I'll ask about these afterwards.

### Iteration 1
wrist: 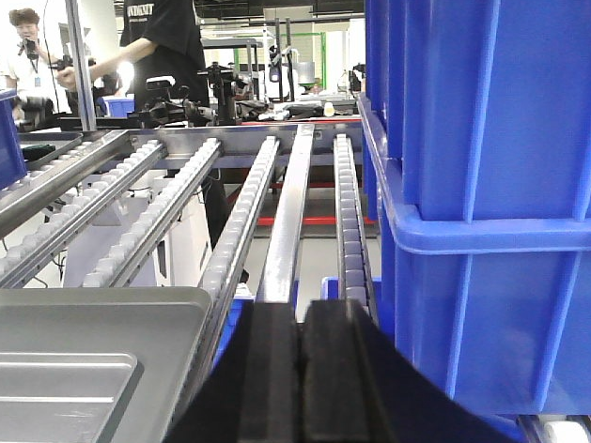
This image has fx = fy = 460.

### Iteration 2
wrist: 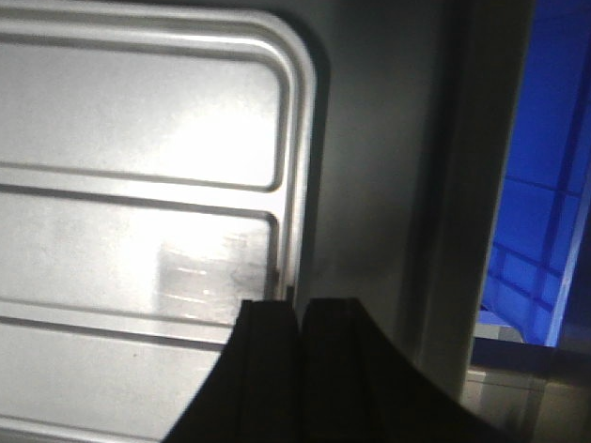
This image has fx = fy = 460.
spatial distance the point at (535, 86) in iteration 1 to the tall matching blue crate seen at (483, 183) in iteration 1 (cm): 5.9
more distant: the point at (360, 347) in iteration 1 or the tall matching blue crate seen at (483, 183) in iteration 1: tall matching blue crate seen at (483, 183) in iteration 1
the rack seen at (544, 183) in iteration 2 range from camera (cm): 43.9
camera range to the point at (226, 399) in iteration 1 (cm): 7.8
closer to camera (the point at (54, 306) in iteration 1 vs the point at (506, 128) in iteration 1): point at (506, 128) in iteration 1
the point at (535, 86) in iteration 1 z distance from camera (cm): 25.1
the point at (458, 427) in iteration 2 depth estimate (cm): 7.0
